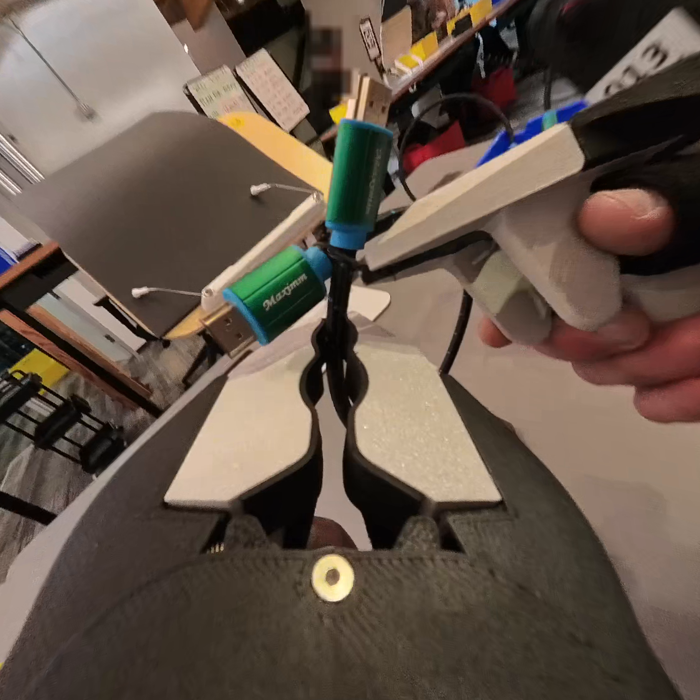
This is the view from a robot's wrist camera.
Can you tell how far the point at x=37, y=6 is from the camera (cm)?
301
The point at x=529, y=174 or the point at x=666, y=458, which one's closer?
point at x=529, y=174
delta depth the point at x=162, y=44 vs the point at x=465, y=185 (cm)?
354
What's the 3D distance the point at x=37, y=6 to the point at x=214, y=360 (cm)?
407
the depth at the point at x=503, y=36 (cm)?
371
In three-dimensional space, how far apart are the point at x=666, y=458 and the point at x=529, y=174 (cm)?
23
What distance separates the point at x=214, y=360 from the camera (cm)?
212
